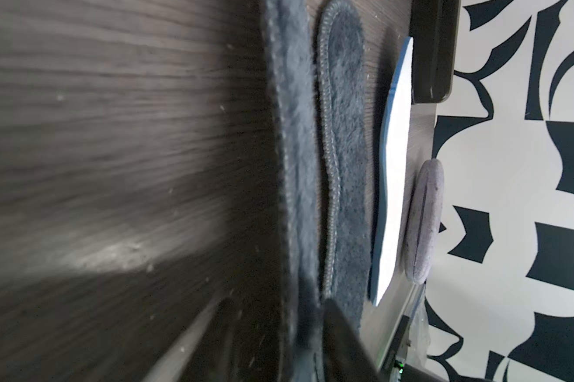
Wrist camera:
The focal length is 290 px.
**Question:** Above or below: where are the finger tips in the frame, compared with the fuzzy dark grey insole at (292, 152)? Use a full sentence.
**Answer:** The finger tips appear below the fuzzy dark grey insole at (292, 152) in the frame.

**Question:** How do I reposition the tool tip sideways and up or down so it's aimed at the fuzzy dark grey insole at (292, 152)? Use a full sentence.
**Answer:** Aligning the claw with the fuzzy dark grey insole at (292, 152) in the gripper's own frame takes 0.007 m right and 0.044 m up.

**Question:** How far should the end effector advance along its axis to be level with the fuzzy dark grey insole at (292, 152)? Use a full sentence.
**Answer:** Depth-wise, along the approach, the fuzzy dark grey insole at (292, 152) lies in front of the fingers by 0.025 m.

